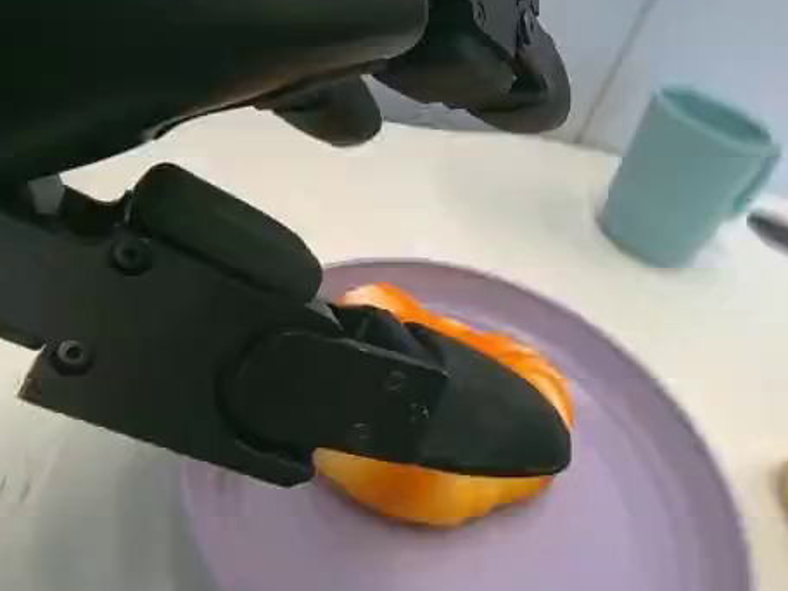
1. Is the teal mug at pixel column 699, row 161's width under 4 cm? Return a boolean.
False
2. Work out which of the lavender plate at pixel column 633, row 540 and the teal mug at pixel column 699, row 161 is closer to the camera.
The lavender plate.
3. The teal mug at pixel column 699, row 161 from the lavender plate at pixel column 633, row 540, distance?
21.5 cm.
